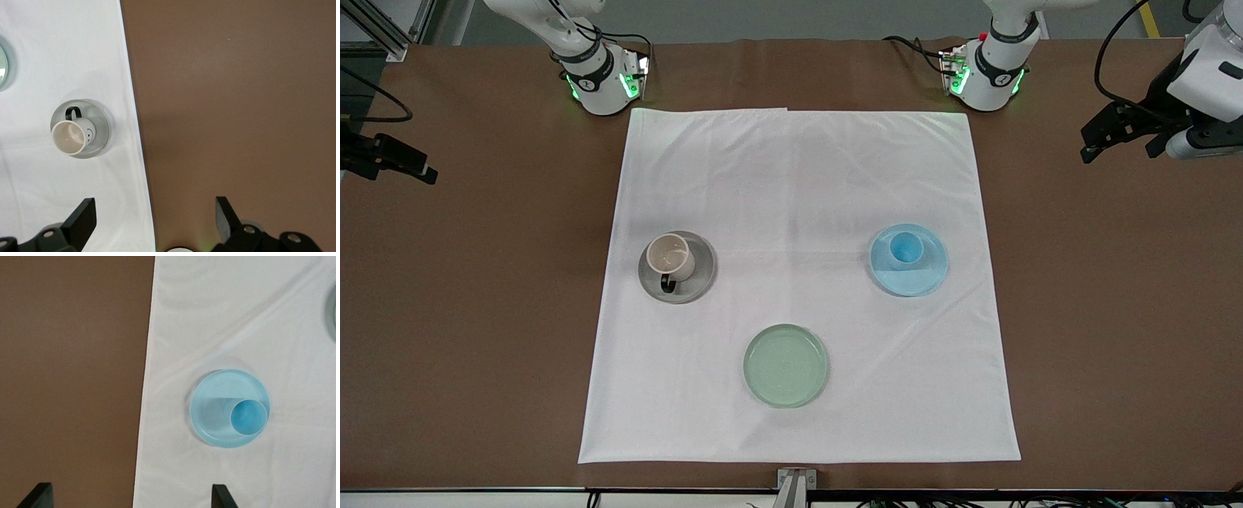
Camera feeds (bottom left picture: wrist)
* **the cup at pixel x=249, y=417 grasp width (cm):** 7
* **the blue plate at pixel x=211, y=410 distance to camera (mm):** 634
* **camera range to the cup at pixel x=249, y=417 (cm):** 58
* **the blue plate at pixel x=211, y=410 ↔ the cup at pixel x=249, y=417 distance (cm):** 9
